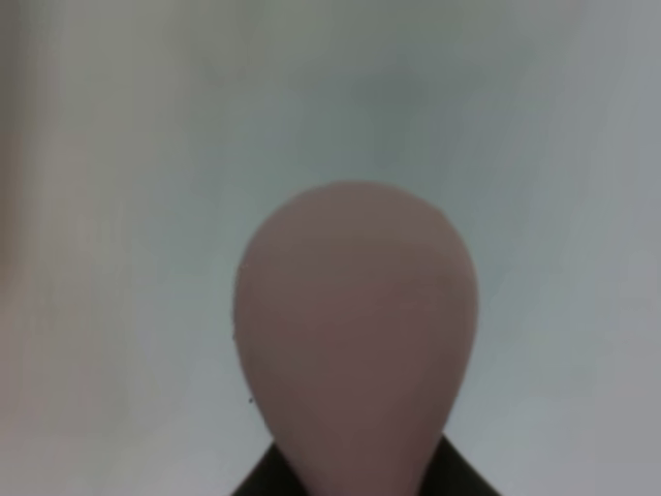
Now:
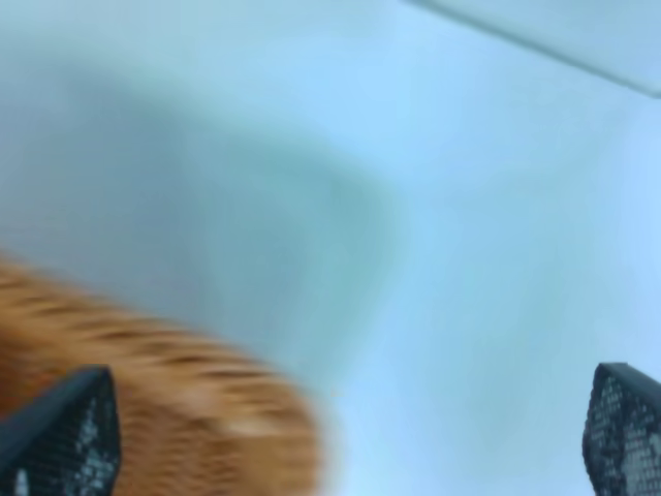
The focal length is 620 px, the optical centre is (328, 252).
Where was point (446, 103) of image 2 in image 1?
out of view
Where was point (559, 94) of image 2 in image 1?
out of view
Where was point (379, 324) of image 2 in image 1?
[49, 74]
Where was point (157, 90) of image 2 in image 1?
out of view
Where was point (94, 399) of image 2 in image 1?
on the gripper
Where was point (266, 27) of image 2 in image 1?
out of view
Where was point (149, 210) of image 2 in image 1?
out of view
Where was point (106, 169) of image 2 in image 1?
out of view
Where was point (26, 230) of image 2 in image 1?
out of view
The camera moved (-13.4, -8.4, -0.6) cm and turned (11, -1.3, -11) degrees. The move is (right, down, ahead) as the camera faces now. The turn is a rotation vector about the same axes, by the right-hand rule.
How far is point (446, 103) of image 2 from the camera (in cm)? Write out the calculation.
In image 1: out of view, so can't triangulate
Depth by eye ~ 31.7 cm
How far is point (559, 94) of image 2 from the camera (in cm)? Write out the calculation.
In image 1: out of view, so can't triangulate
Depth by eye ~ 31.5 cm
